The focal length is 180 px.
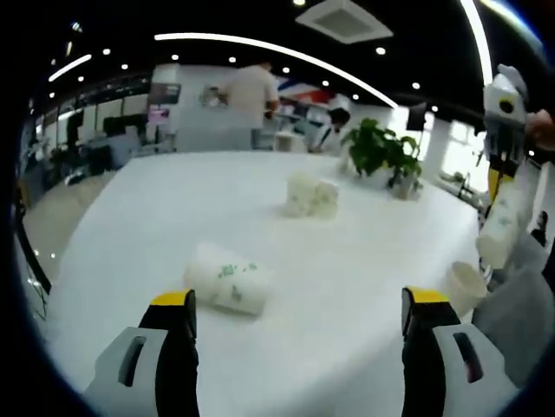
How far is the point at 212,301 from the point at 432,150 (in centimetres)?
587.4

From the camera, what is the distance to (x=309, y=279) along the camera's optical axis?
0.835 feet

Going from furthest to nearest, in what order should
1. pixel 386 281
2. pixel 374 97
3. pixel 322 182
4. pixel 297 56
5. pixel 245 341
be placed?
pixel 374 97, pixel 297 56, pixel 322 182, pixel 386 281, pixel 245 341

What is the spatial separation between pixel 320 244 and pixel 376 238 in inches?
5.84

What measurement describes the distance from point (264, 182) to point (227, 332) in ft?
1.58

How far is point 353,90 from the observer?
5417 mm

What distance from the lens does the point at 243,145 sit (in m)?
1.03

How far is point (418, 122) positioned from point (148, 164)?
2460 millimetres

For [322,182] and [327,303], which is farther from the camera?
[322,182]

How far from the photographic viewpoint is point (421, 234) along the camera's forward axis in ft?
1.46

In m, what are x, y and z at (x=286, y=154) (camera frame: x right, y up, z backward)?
(-0.050, 0.365, -1.133)

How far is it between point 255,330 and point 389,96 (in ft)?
20.29

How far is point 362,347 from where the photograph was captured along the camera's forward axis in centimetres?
15.9

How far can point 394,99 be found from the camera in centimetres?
438.6

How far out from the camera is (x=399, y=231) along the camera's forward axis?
0.44 m

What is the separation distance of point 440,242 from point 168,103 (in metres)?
3.62

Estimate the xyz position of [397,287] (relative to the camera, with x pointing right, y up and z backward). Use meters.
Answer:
(0.171, -0.125, -0.254)

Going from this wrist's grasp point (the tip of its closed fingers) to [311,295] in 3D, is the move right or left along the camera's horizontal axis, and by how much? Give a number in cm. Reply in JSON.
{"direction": "right", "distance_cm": 2.6}

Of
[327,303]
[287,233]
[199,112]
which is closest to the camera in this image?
[327,303]

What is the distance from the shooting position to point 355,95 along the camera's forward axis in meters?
5.57

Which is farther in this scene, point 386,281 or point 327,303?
point 386,281

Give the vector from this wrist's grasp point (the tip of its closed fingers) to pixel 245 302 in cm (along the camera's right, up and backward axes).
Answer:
(-4.5, -3.8, -3.6)

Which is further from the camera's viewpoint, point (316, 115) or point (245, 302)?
point (316, 115)

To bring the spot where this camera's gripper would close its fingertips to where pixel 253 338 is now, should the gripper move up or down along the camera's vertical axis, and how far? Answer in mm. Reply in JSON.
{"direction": "down", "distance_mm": 83}

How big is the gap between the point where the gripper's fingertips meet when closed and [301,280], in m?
0.14

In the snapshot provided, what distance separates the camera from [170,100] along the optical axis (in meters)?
2.15

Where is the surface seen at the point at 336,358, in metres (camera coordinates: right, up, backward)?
(0.045, -0.156, -0.147)
